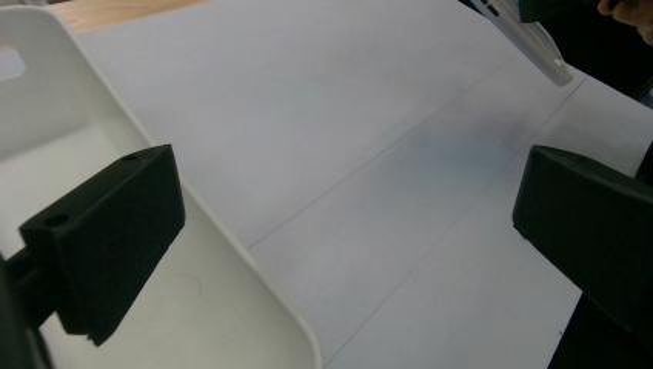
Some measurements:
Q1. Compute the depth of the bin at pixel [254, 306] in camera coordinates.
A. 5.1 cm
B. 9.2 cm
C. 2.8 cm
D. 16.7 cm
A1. D. 16.7 cm

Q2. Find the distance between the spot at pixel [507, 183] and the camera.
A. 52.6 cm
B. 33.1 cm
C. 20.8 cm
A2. B. 33.1 cm

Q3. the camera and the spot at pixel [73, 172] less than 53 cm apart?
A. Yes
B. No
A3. A. Yes

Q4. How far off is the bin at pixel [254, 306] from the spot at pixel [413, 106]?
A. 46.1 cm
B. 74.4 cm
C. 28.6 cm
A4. C. 28.6 cm

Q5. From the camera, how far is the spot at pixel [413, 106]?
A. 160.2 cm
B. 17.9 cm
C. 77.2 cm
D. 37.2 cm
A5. D. 37.2 cm

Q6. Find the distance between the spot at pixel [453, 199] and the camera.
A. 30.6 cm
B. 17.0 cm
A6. A. 30.6 cm

